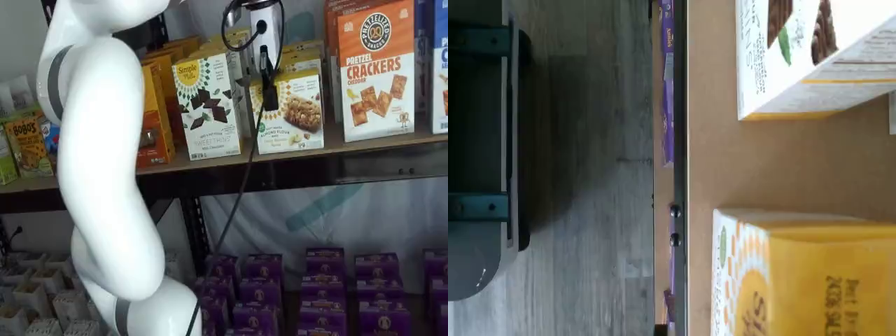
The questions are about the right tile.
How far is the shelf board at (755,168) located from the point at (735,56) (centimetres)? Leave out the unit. 6.8
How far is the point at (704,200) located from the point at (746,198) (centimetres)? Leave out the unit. 2.5
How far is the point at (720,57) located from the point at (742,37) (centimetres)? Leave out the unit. 2.5
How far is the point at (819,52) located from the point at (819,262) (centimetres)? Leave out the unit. 6.6
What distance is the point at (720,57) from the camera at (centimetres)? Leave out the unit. 25.2
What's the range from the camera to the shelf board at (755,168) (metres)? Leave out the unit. 0.251
